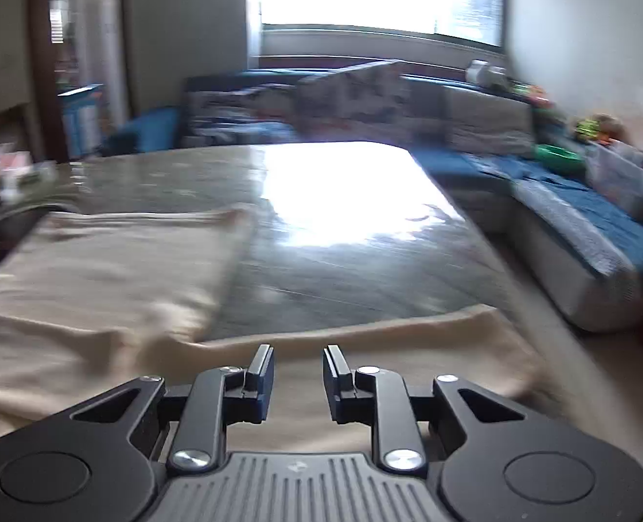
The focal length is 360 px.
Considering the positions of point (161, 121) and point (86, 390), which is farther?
point (161, 121)

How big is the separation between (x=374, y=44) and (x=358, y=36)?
13.1 cm

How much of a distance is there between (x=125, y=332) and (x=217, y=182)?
323 mm

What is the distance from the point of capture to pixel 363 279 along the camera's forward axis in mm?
297

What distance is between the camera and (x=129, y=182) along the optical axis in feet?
1.714

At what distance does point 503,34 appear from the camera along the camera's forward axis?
2.389 metres

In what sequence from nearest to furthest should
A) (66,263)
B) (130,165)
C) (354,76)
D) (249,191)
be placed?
(66,263), (249,191), (130,165), (354,76)

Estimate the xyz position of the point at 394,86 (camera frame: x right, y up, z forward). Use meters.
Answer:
(0.403, 0.941, 1.766)

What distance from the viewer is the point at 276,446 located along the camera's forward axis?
17.0cm

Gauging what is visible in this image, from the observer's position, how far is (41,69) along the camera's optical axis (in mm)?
1644

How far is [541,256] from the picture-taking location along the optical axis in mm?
1359

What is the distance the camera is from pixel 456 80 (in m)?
2.184

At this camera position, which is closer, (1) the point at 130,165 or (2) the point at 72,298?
(2) the point at 72,298

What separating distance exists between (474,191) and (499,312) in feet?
4.691

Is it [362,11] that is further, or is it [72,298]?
[362,11]

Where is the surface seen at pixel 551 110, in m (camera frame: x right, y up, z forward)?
(1.521, 0.982, 1.860)

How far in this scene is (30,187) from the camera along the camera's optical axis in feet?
1.762

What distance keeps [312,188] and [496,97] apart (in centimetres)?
191.1

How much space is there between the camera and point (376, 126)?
1.845m

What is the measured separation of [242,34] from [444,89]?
1.238 meters

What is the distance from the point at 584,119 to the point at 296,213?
2445 millimetres

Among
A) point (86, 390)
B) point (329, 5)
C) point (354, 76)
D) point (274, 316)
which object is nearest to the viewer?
point (86, 390)

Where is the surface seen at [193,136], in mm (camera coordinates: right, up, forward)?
(-664, 659, 1736)
